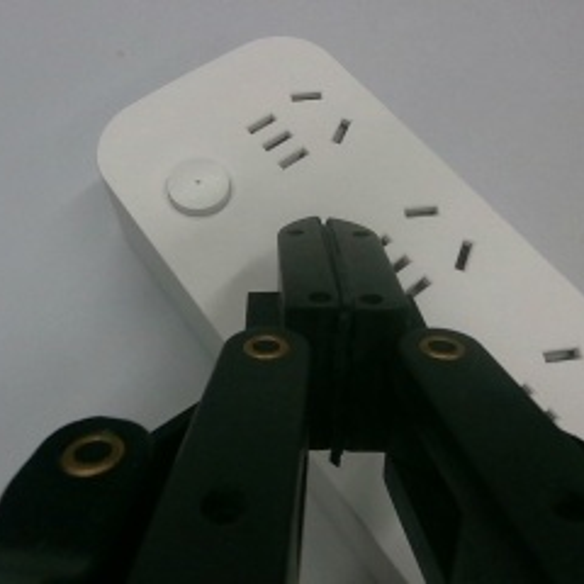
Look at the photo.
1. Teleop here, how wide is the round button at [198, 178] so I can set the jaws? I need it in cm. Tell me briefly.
The round button at [198, 178] has a width of 1.4 cm.
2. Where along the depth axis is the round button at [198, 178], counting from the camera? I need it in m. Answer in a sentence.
The round button at [198, 178] is at a depth of 0.119 m.
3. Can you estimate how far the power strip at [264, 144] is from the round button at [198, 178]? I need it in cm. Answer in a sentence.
The straight-line distance between the round button at [198, 178] and the power strip at [264, 144] is 1.9 cm.
